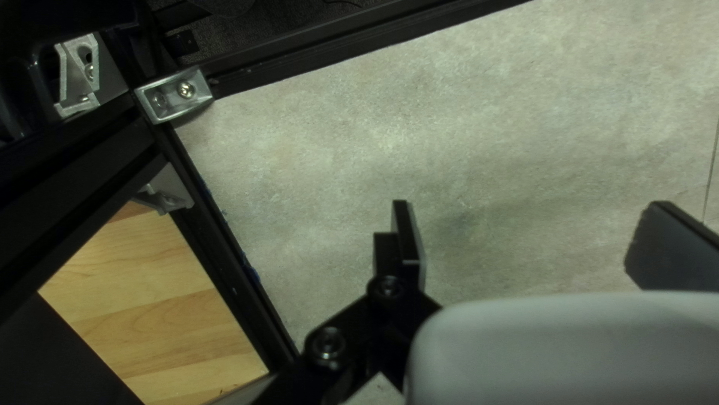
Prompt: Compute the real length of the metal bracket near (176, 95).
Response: Around 1.3 inches.

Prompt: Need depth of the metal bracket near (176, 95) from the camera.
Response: Around 8.4 inches.

